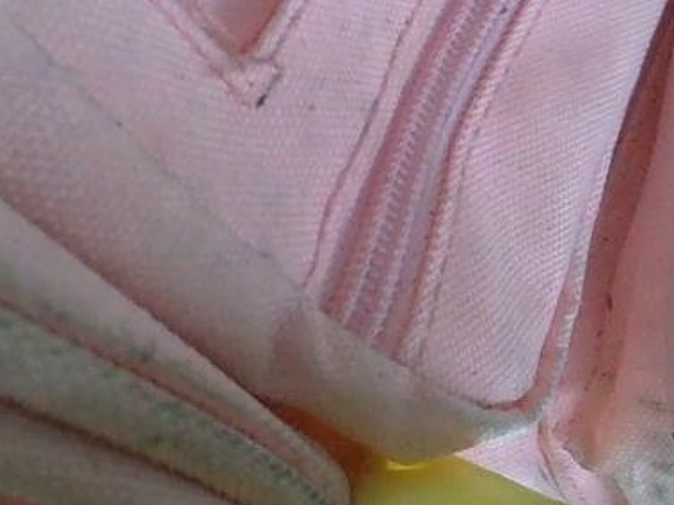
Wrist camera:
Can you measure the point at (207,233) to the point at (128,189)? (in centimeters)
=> 0.8 cm
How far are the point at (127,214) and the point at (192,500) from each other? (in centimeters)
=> 2.6 cm
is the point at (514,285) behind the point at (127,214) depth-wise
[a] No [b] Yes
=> [b] Yes
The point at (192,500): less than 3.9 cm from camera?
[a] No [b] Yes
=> [a] No
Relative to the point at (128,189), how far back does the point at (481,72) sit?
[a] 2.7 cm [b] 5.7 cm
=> [a] 2.7 cm
